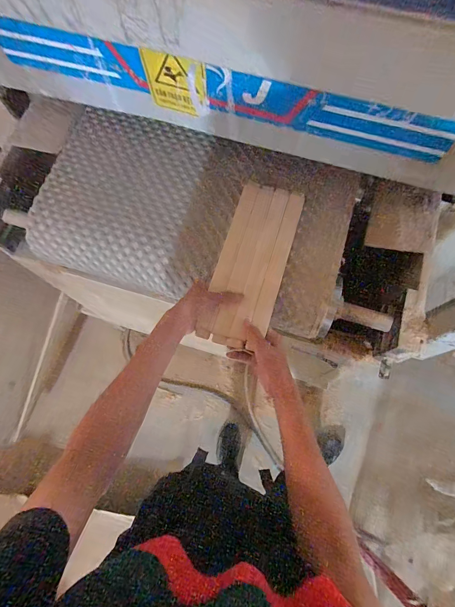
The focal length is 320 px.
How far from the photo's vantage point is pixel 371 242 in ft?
2.22

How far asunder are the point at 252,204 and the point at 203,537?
0.71 meters

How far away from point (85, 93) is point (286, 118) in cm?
46.2

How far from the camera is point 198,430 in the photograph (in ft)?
4.57

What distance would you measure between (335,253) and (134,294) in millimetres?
1028

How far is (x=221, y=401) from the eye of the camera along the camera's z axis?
1.41 metres

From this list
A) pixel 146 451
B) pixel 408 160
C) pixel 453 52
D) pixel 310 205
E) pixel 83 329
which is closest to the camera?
pixel 453 52

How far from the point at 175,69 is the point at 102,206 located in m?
0.28

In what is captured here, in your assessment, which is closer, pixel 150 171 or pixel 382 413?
pixel 150 171

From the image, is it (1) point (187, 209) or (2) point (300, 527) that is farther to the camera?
(2) point (300, 527)

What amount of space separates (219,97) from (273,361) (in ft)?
3.56

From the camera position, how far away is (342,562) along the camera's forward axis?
1.06m

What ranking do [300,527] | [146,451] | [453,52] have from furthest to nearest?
[146,451], [300,527], [453,52]

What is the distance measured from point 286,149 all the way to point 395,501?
1.41m

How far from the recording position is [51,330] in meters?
1.18

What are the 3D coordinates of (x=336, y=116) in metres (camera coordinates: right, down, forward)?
(0.168, -0.285, 0.496)

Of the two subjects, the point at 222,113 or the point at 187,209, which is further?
the point at 187,209

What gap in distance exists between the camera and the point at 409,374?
1296 mm

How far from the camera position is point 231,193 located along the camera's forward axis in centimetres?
66.4

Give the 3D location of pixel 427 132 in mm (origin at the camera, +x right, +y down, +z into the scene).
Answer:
(296, -252, 472)

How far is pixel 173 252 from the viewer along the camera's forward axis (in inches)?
24.86

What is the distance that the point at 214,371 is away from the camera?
144.2cm

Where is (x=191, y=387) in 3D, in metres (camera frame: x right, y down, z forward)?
(-0.159, 0.385, 1.437)
